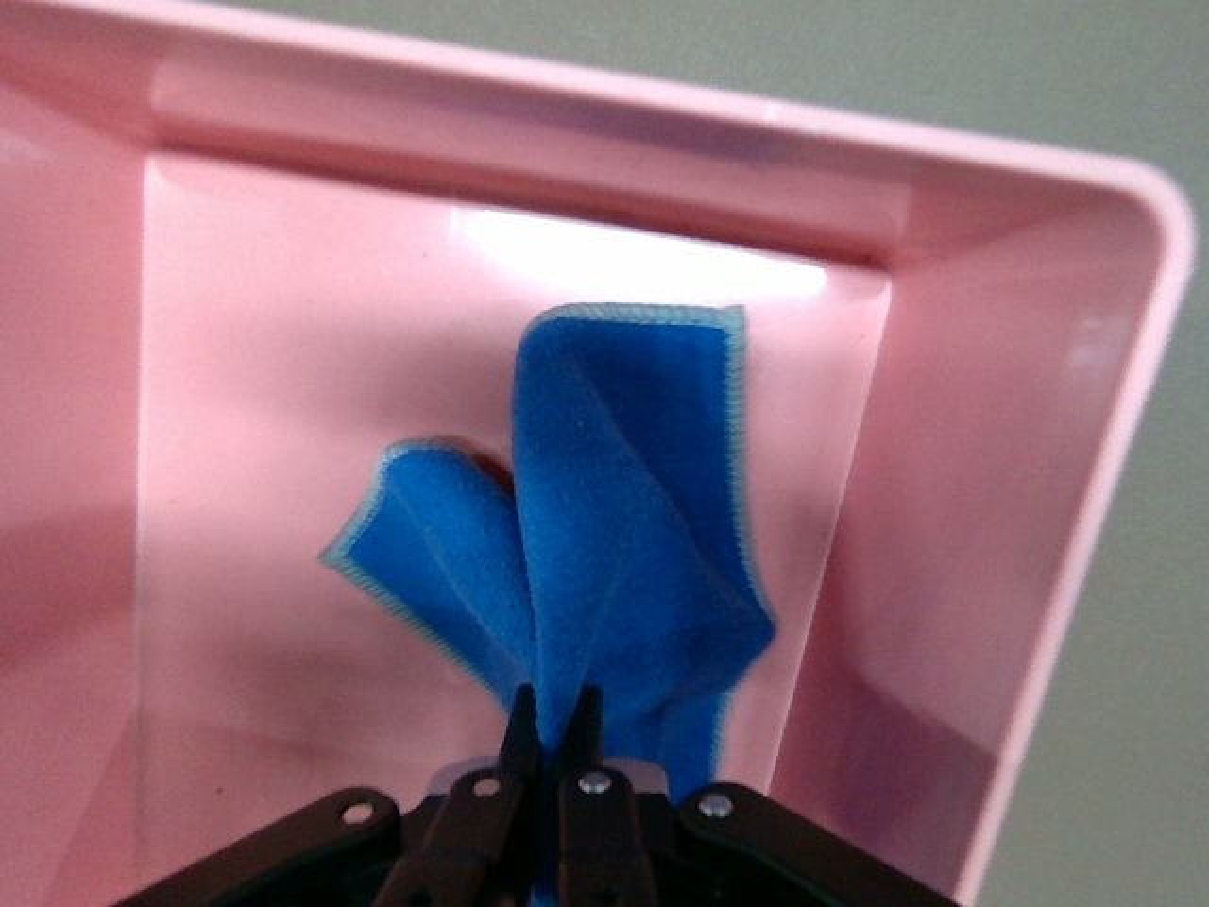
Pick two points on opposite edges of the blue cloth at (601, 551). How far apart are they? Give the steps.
Real size: about 11.7 cm
Endpoints: (488, 687), (742, 384)
Size in pixels = sqrt((742 - 488)^2 + (687 - 384)^2) = 395 px
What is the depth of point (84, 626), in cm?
21.9
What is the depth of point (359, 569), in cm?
23.1
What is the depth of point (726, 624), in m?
0.207
